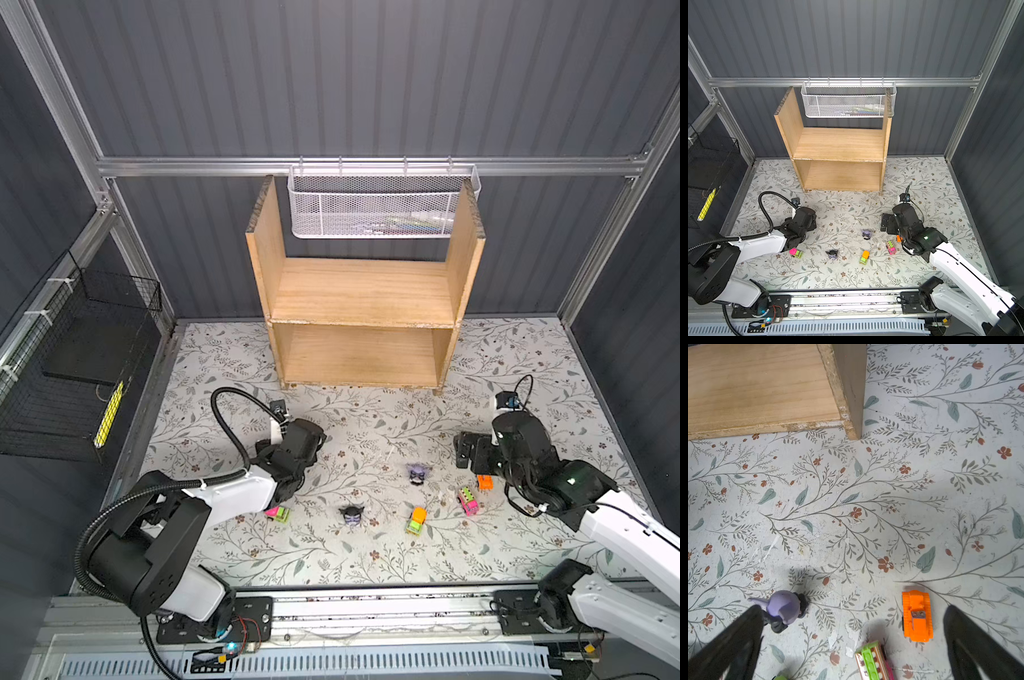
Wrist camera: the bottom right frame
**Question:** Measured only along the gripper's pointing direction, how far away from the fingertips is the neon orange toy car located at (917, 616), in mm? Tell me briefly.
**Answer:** 58 mm along the approach axis.

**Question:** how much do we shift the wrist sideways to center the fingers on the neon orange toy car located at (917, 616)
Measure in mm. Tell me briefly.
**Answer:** Around 64 mm to the right.

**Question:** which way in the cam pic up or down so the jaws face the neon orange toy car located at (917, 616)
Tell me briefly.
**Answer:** Down from the camera's view.

